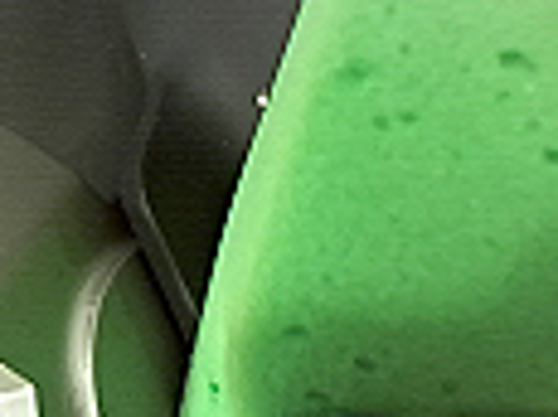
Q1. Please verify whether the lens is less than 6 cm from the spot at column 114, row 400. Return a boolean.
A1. false

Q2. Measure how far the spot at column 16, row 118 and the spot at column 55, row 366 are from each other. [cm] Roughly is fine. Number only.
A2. 21

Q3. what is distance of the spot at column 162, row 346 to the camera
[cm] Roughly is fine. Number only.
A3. 15

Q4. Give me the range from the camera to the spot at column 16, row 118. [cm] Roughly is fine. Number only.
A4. 26

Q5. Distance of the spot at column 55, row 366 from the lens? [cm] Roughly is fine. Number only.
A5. 11

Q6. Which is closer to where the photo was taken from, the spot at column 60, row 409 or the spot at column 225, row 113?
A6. spot at column 60, row 409

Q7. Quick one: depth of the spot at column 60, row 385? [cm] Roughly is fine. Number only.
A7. 11

